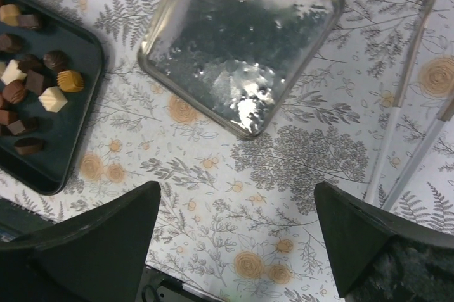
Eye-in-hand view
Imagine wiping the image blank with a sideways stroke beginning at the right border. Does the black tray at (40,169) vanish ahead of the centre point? no
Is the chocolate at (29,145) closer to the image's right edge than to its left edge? no
